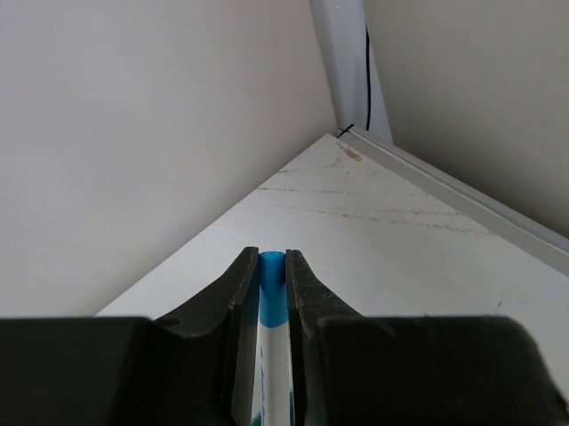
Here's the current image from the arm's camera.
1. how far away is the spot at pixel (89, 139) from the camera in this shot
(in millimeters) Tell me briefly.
Looks like 319 mm.
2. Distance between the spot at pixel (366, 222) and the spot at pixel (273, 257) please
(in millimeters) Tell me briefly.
That's roughly 278 mm.
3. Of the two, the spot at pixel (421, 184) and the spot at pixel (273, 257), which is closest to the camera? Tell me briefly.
The spot at pixel (273, 257), I think.
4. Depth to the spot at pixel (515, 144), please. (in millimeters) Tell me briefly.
362 mm or so.
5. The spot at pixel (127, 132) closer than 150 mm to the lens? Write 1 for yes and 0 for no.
0
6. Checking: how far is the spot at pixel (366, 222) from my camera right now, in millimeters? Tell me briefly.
Looks like 395 mm.
